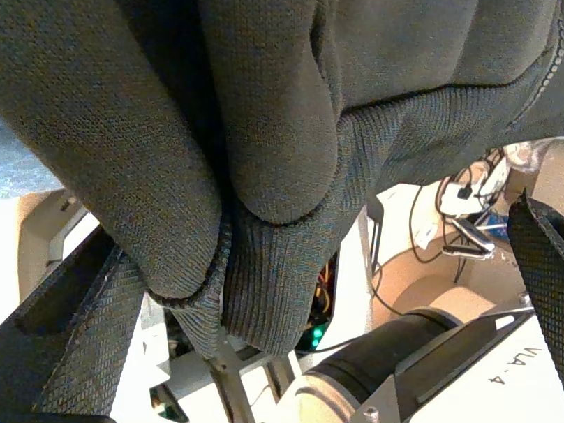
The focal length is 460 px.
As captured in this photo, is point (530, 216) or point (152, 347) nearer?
point (530, 216)

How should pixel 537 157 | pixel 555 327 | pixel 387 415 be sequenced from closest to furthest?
1. pixel 555 327
2. pixel 387 415
3. pixel 537 157

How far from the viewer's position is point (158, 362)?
624 millimetres

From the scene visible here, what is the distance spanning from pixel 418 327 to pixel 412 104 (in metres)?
0.342

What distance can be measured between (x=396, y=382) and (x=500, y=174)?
1238 millimetres

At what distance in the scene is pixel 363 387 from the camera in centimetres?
37.9

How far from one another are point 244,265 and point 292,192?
2.2cm

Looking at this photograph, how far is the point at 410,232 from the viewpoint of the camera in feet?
4.008

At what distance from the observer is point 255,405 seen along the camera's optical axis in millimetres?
683

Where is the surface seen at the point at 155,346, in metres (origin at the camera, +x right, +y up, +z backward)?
(-0.170, -0.181, -0.611)

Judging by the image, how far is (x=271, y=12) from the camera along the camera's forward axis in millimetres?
76

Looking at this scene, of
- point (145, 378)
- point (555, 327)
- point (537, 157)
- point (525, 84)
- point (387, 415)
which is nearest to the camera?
point (555, 327)

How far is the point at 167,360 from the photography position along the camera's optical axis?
24.98 inches

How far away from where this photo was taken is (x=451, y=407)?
302 millimetres

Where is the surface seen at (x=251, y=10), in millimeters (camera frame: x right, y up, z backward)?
(-5, 33, -76)

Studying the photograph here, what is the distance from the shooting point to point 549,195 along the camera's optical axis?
1332mm

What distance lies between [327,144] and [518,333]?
33.9 cm

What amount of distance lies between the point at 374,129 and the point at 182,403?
64.7cm

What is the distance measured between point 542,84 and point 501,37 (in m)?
0.058

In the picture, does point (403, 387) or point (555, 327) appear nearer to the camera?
point (555, 327)

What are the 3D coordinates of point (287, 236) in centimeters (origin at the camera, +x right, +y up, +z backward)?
(0.1, -0.6, -10.5)

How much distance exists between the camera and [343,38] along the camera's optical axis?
12.0cm

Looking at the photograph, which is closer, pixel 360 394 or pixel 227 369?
pixel 360 394
